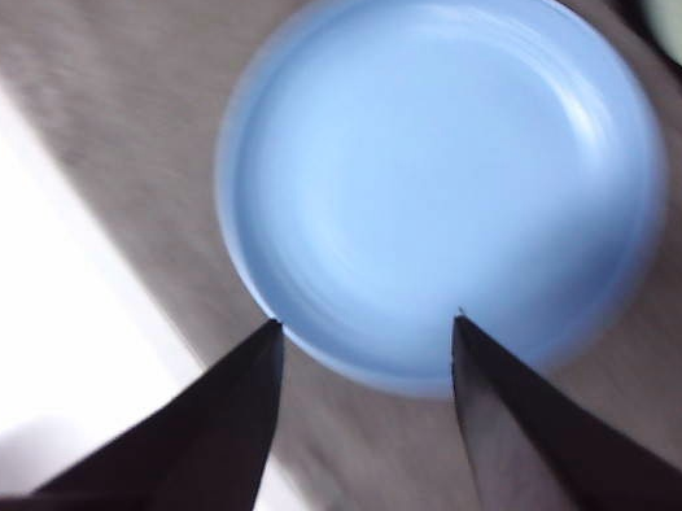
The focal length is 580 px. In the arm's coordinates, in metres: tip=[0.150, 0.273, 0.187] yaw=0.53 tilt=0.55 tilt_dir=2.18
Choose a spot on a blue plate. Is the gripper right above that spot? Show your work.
Blue plate: pixel (438, 151)
Where the gripper would land: (379, 317)
Gap right in the picture: about 0.030 m
Gap up in the picture: about 0.082 m
Picture right, in the arm's axes = (cos(yaw), sin(yaw)) = (cos(0.53), sin(0.53)) = (0.863, 0.506)
Picture up, in the arm's axes = (-sin(yaw), cos(yaw)) = (-0.506, 0.863)
Move = gap right * picture right + gap up * picture up = 0.030 * (0.863, 0.506) + 0.082 * (-0.506, 0.863) = (-0.016, 0.086) m
New position = tip + move = (0.150, 0.273) + (-0.016, 0.086) = (0.134, 0.359) m
Length of the move = sqrt((-0.016)^2 + 0.086^2) = 0.087 m
Lined up (within 0.02 m)? 0.087 >= 0.02, so no
